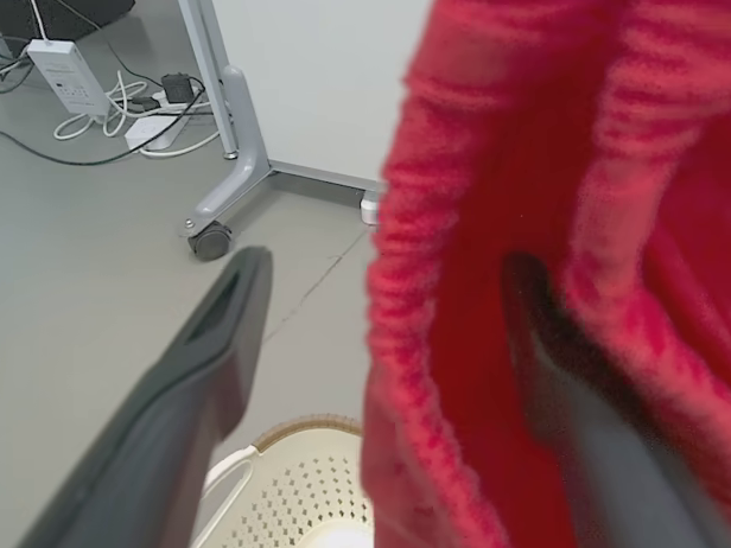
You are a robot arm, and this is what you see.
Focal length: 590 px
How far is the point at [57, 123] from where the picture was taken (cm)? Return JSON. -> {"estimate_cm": 135.1}
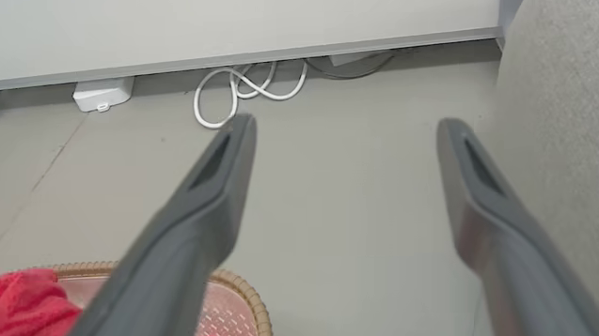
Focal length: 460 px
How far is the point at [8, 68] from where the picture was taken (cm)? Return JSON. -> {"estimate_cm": 81.7}
